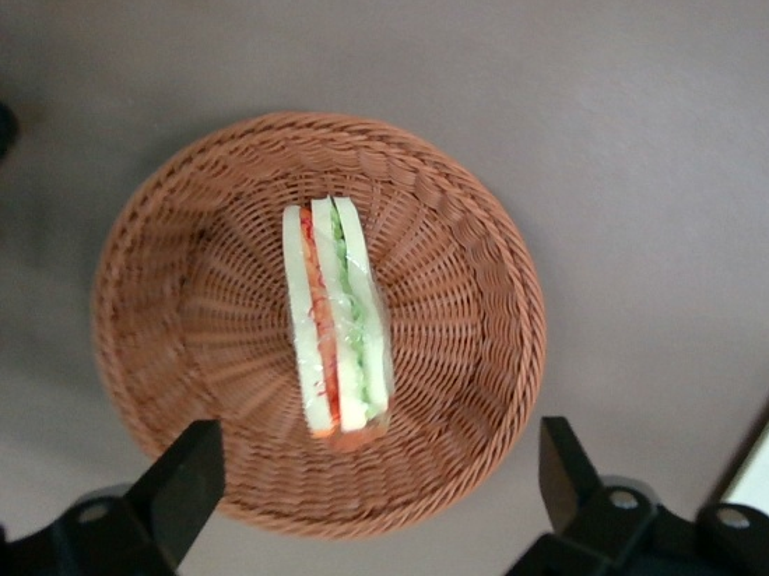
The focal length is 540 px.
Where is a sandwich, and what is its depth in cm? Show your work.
Location: (340, 330)
Edge pixels: (317, 200), (358, 446)
Size in pixels = sqrt((358 - 317)**2 + (446 - 200)**2) = 249 px
True size ~ 15.0 cm
Depth = focal length * true size / size in pixels = 540 * 15.0 / 249 = 32.5 cm
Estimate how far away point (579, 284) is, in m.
0.403
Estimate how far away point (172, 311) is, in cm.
38.4
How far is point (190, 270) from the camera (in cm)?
38.2
